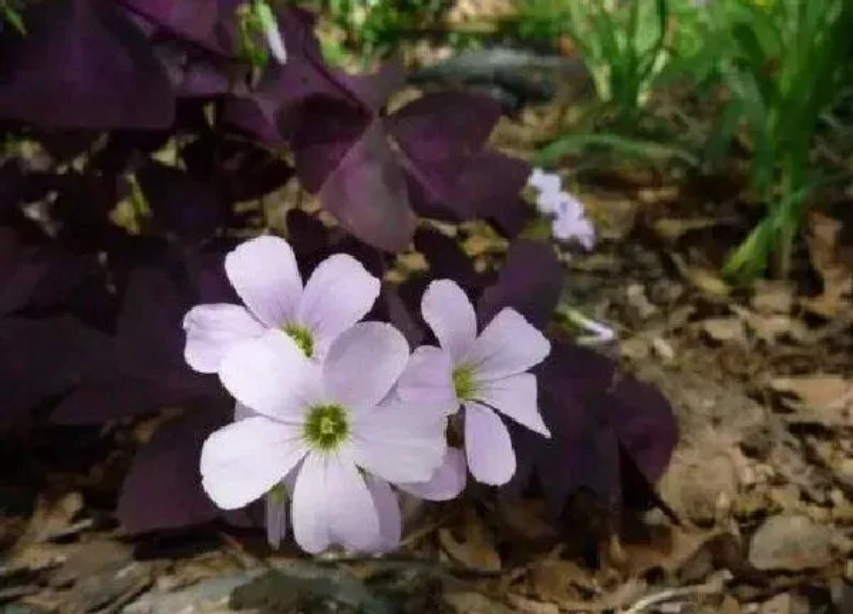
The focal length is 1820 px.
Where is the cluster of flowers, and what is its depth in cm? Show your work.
Location: (354, 398)
Edge pixels: (189, 364), (548, 429)
Apparent size = √((548 − 189)² + (429 − 364)²) = 365 px
Physical size ≈ 5.3 cm
Depth = focal length × physical size / apparent size = 1820 × 5.3 / 365 = 26.4 cm
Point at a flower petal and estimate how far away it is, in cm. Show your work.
Location: (248, 459)
Edge pixels: (204, 488), (299, 429)
Apparent size = √((299 − 204)² + (488 − 429)²) = 112 px
Physical size ≈ 1.6 cm
Depth = focal length × physical size / apparent size = 1820 × 1.6 / 112 = 26.0 cm
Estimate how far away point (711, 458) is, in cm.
38.3
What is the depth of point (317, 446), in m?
0.26
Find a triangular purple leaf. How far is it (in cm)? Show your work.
Location: (371, 194)
Edge pixels: (357, 141), (387, 250)
Apparent size = √((387 − 357)² + (250 − 141)²) = 113 px
Physical size ≈ 2.0 cm
Depth = focal length × physical size / apparent size = 1820 × 2.0 / 113 = 32.2 cm
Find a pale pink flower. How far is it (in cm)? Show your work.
Location: (323, 437)
Edge pixels: (212, 434), (442, 459)
Apparent size = √((442 − 212)² + (459 − 434)²) = 231 px
Physical size ≈ 3.3 cm
Depth = focal length × physical size / apparent size = 1820 × 3.3 / 231 = 26.0 cm
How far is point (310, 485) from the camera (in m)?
0.26
